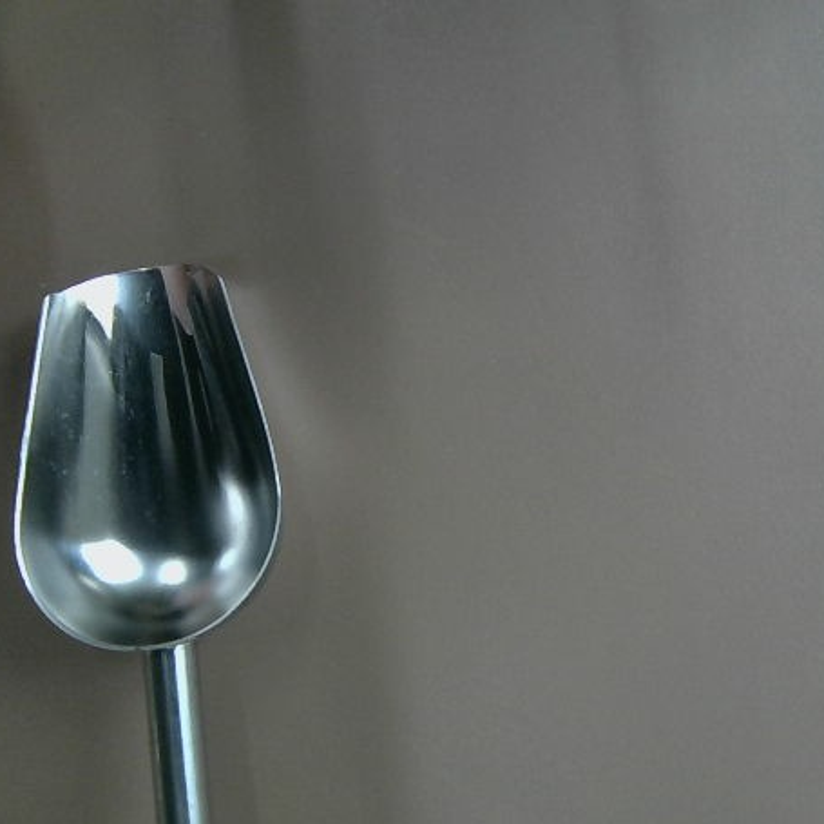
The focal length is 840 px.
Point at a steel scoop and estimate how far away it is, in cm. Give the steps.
Pixel: (147, 469)
Endpoints: (19, 567), (267, 567)
Size in pixels = 267 - 19 = 248 px
Physical size: about 8.7 cm
Depth = focal length * physical size / size in pixels = 840 * 8.7 / 248 = 29.5 cm
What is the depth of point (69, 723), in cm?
34.5
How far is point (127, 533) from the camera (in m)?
0.317
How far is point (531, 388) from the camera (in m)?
0.342
